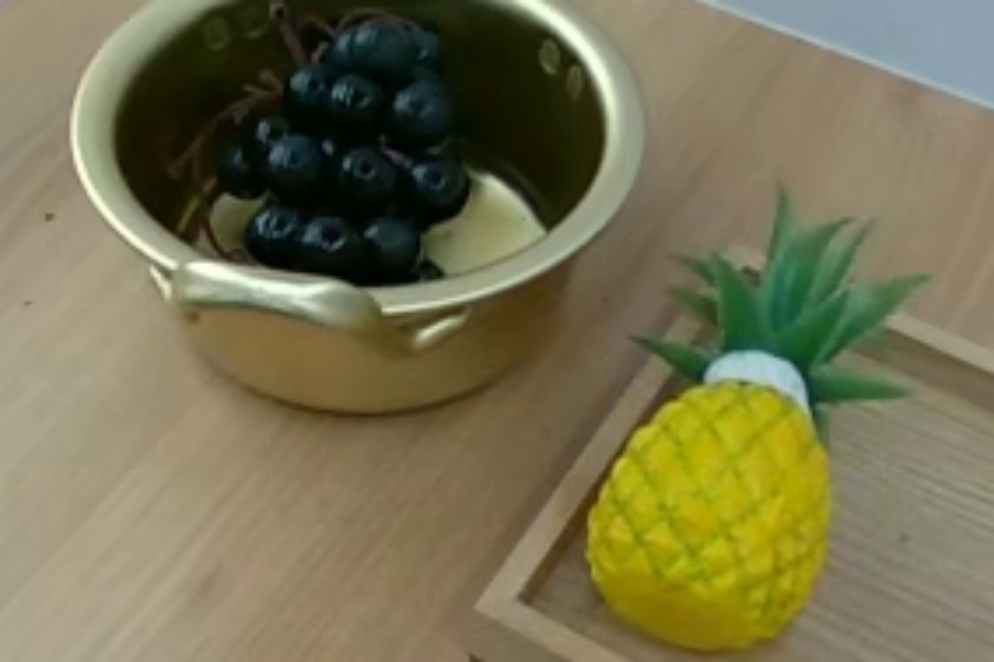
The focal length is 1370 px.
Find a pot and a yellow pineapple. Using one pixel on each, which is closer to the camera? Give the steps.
Pot: at (544, 82), depth ≈ 44.2 cm
Yellow pineapple: at (708, 527), depth ≈ 31.9 cm
Comparison: 31.9 < 44.2
Closer: yellow pineapple
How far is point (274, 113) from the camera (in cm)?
44.9
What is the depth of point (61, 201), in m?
0.470
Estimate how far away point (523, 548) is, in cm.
36.0
